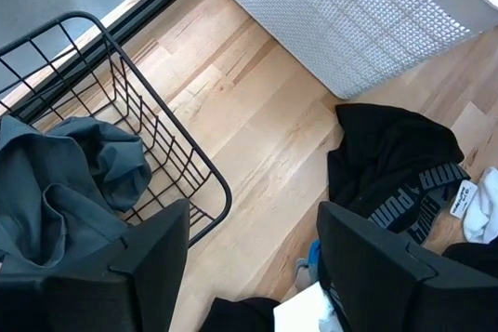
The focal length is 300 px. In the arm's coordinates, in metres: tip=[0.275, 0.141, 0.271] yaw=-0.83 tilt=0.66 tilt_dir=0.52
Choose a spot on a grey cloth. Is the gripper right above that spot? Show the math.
Grey cloth: pixel (58, 182)
Spot straight below the gripper: (201, 245)
Error right in the picture ≈ -0.128 m
Error up in the picture ≈ 0.047 m
Picture right, in the arm's axes = (cos(yaw), sin(yaw)) = (cos(-0.83), sin(-0.83)) = (0.675, -0.738)
Picture up, in the arm's axes = (-sin(yaw), cos(yaw)) = (0.738, 0.675)
Move = error right · picture right + error up · picture up = -0.128 · (0.675, -0.738) + 0.047 · (0.738, 0.675) = (-0.052, 0.126) m
New position = tip + move = (0.275, 0.141) + (-0.052, 0.126) = (0.223, 0.267) m
Distance to move = √((-0.052)² + 0.126²) = 0.136 m
Lined up (within 0.02 m)? 0.136 ≥ 0.02, so no
